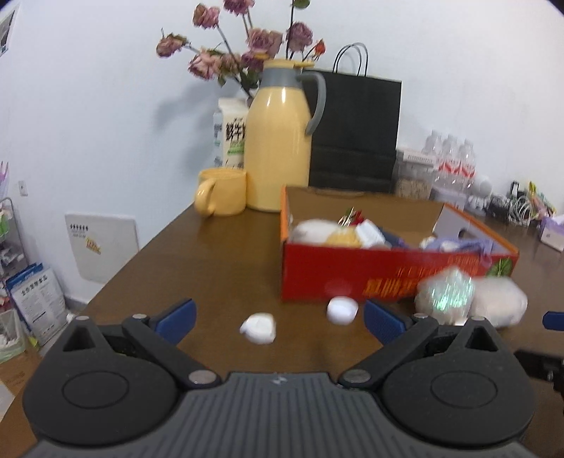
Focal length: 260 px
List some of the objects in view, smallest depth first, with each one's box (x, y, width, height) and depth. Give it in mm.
- translucent plastic bag: [415, 267, 59, 57], 208 mm
- red cardboard box: [281, 187, 238, 114], 252 mm
- pink dried flower: [247, 28, 36, 30], 432 mm
- pink dried flower: [287, 22, 26, 30], 442 mm
- pink dried flower: [188, 51, 33, 29], 447 mm
- pink dried flower: [156, 33, 31, 24], 465 mm
- pink dried flower: [241, 52, 23, 20], 467 mm
- yellow thermos jug: [244, 60, 82, 151], 467 mm
- yellow mug: [194, 168, 52, 49], 478 mm
- pink dried flower: [220, 53, 21, 21], 534 mm
- white milk carton: [213, 98, 36, 70], 539 mm
- black paper bag: [304, 70, 97, 122], 602 mm
- clear plastic jar: [394, 162, 41, 38], 609 mm
- clear plastic bottle: [459, 140, 17, 49], 643 mm
- clear plastic bottle: [436, 135, 24, 54], 648 mm
- clear plastic bottle: [422, 130, 19, 26], 660 mm

